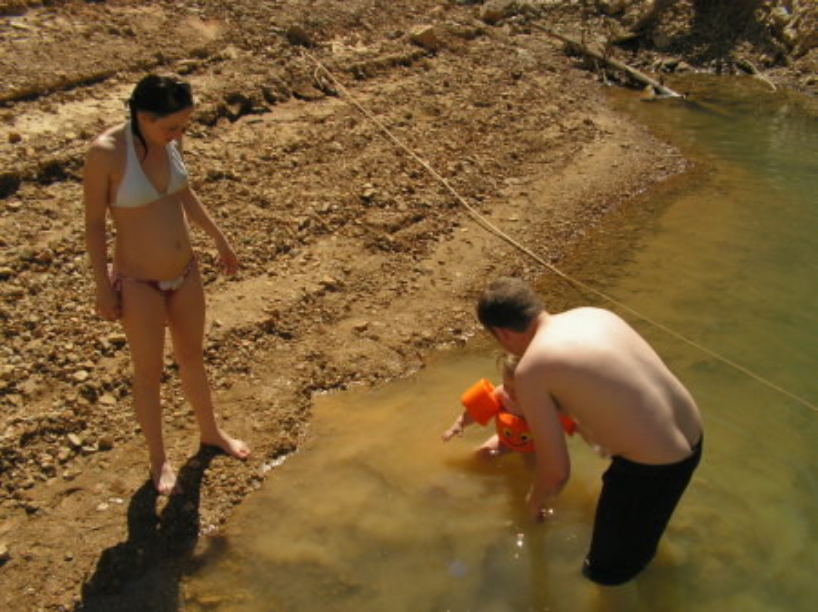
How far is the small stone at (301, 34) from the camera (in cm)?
835.9
